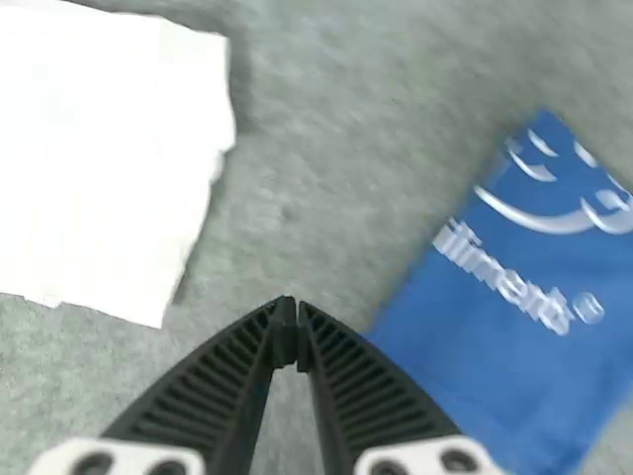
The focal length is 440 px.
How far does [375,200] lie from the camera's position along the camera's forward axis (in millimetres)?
235

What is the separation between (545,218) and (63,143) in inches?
9.54

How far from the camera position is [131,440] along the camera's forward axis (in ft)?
0.253

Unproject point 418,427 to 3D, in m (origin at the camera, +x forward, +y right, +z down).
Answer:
(0.084, 0.018, 0.036)

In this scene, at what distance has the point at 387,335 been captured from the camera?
22.2cm

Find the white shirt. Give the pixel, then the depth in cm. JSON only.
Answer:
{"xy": [100, 148], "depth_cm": 22.8}

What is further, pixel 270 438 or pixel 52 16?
pixel 270 438

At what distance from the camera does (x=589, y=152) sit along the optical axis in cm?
24.3

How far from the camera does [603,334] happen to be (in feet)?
0.747

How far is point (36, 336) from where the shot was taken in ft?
0.812

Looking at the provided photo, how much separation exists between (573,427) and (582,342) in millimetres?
46

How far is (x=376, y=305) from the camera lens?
0.805 feet

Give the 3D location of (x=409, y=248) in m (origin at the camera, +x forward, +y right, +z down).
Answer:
(0.240, 0.046, 0.006)

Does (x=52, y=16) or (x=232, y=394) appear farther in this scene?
(x=52, y=16)

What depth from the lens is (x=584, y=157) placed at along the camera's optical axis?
0.716ft

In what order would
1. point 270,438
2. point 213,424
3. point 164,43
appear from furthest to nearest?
point 270,438 → point 164,43 → point 213,424

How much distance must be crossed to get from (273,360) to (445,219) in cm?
14.9

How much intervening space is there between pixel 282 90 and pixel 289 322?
0.147m

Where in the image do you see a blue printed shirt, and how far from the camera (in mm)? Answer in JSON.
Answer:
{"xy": [514, 308], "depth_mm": 223}
